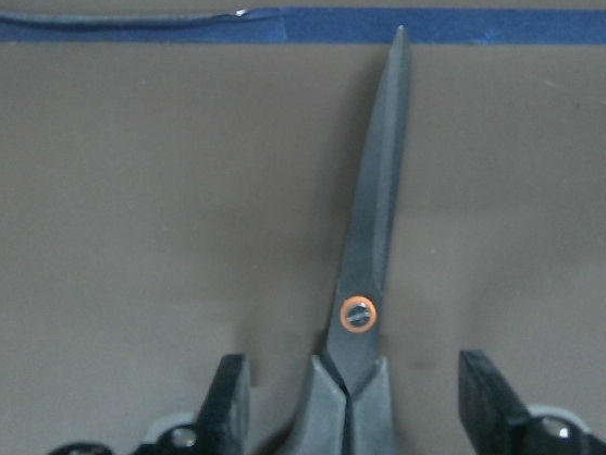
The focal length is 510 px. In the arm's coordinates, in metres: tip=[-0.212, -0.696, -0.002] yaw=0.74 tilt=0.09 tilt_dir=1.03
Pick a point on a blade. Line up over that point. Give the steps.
Blade: pixel (349, 356)
Spot straight below the gripper: (351, 376)
Error right in the picture ≈ -0.003 m
Error up in the picture ≈ 0.012 m
Picture right, in the arm's axes = (cos(yaw), sin(yaw)) = (cos(0.74), sin(0.74)) = (0.738, 0.674)
Picture up, in the arm's axes = (-sin(yaw), cos(yaw)) = (-0.674, 0.738)
Move = error right × picture right + error up × picture up = -0.003 × (0.738, 0.674) + 0.012 × (-0.674, 0.738) = (-0.010, 0.007) m
Target = tip + move = (-0.212, -0.696) + (-0.010, 0.007) = (-0.222, -0.689) m
Length of the move = √((-0.010)² + 0.007²) = 0.012 m
Lined up before the move (within 0.02 m)? 0.012 < 0.02, so yes
